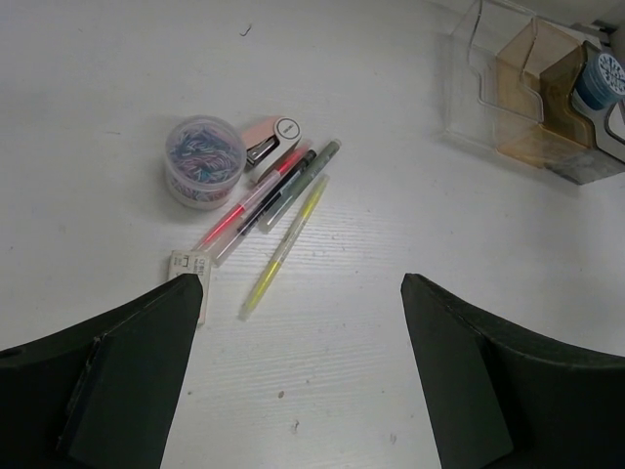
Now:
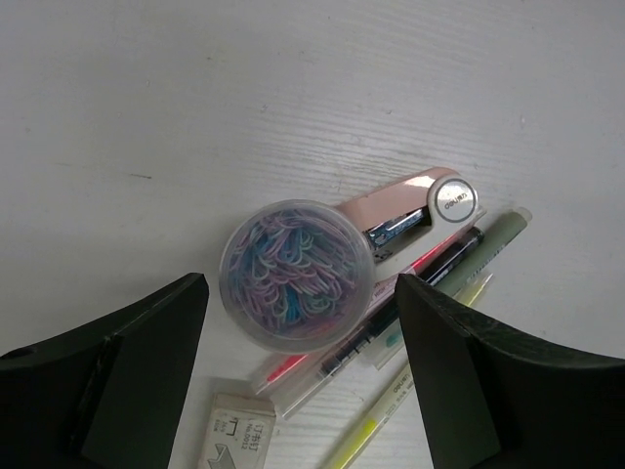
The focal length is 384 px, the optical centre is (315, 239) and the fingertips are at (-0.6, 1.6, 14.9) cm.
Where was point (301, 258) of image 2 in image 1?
[208, 148]
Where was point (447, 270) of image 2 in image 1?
[299, 171]
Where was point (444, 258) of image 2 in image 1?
[297, 166]
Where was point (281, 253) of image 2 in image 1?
[197, 145]
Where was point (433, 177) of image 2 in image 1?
[275, 118]
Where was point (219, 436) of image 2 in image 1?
[177, 268]
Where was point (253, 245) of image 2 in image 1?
[182, 142]
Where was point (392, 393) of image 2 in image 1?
[283, 243]
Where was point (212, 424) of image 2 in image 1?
[172, 260]
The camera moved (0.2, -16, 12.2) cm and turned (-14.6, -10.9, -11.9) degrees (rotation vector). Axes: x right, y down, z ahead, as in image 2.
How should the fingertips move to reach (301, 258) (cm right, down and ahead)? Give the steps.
Match in image 1: (208, 148)
Lens distortion: small
Without the rotation = (208, 148) rotated by (14.6, 10.9, 11.9) degrees = (309, 26)
Disparity in y = 26 − 258 = -232 px
Pixels from centre = 26 − 239 = -213 px
Depth = (focal length × move down − pixels from centre × move ahead) / disparity = (384 × (-16) − (-213) × 12.2) / (-232) = (-6144 − (-2598.6)) / (-232) = -3545.4 / (-232) = 15.3 cm
Right of the camera = (x − centre x) × depth / focal length = (301 − 315) × 15.3 / 384 = -0.6 cm
Down from the camera = (y − centre y) × depth / focal length = (258 − 239) × 15.3 / 384 = 0.8 cm
Offset = (right, down, depth) − fingertips = (-0.6, 0.8, 15.3) − (-0.6, 1.6, 14.9) = (0.0, -0.8, 0.4) cm
If I closed now, would that point be between the fingertips? maybe
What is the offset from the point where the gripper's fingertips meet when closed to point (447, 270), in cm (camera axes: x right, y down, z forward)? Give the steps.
Match in image 1: (299, 171)
Lens distortion: small
Without the rotation = (299, 171) rotated by (14.6, 10.9, 11.9) degrees = (401, 67)
Disparity in y = 67 − 270 = -203 px
Pixels from centre = 67 − 239 = -172 px
Depth = (focal length × move down − pixels from centre × move ahead) / disparity = (384 × (-16) − (-172) × 12.2) / (-203) = (-6144 − (-2098.4)) / (-203) = -4045.6 / (-203) = 19.9 cm
Right of the camera = (x − centre x) × depth / focal length = (447 − 315) × 19.9 / 384 = 6.8 cm
Down from the camera = (y − centre y) × depth / focal length = (270 − 239) × 19.9 / 384 = 1.6 cm
Offset = (right, down, depth) − fingertips = (6.8, 1.6, 19.9) − (-0.6, 1.6, 14.9) = (7.4, 0.0, 5.0) cm
If I closed now, would that point be between the fingertips? no
